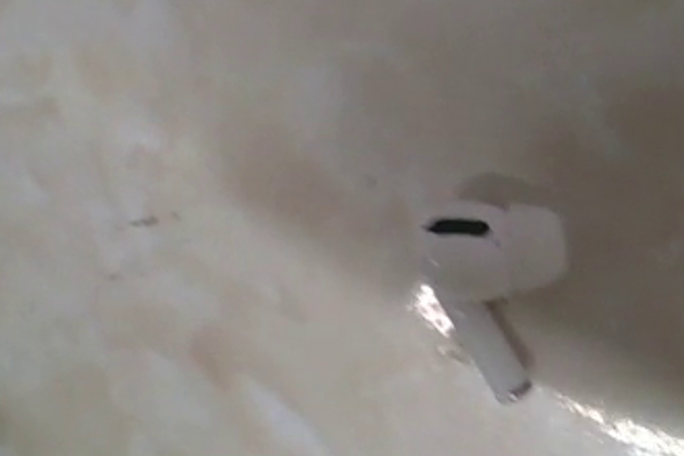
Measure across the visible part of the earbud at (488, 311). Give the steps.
Actual size ≈ 2.9 cm
Opposite edges: (484, 379), (497, 203)
Apparent size = √((497 − 484)² + (379 − 203)²) = 176 px
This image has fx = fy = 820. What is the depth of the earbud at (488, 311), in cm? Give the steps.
Distance = focal length × actual size / apparent size = 820 × 2.9 / 176 = 13.5 cm
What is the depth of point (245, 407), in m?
0.157
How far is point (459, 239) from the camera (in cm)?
13.2
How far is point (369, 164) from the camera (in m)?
0.137
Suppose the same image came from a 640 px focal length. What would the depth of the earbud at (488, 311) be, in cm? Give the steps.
Distance = focal length × actual size / apparent size = 640 × 2.9 / 176 = 10.5 cm
